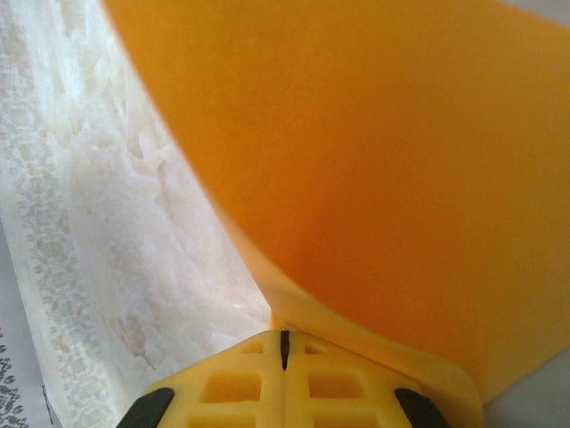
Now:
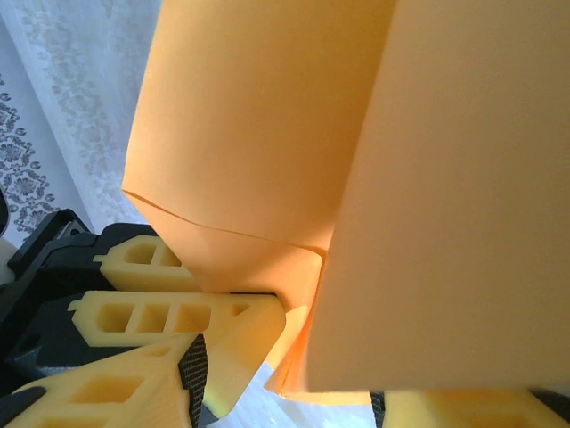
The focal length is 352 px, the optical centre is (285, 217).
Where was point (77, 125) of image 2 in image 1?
[15, 168]
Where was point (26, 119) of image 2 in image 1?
out of view
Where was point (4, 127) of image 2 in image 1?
out of view
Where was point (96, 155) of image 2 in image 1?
[31, 207]
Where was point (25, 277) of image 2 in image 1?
out of view
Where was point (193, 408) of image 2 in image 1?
on the gripper
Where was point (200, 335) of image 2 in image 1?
on the gripper
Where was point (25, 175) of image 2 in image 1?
out of view
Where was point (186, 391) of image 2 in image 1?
on the gripper
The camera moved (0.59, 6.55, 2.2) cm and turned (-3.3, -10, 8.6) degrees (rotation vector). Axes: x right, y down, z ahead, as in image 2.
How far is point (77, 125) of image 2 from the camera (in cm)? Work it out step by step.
Match in image 1: (15, 168)
Lens distortion: small
Without the rotation = (15, 168) rotated by (3.3, 10, -8.6) degrees = (95, 186)
Shift in y = 186 - 125 = 61 px
Pixels from centre = 186 - 217 = -31 px
Depth = (focal length × move down - pixels from centre × move ahead) / shift = (352 × 6.55 - (-31) × 2.2) / 61 = (2305.6 - (-68.2)) / 61 = 2373.8 / 61 = 38.9 cm
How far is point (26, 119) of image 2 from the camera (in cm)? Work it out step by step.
Match in image 1: out of view, so can't triangulate
Depth ≈ 59.6 cm
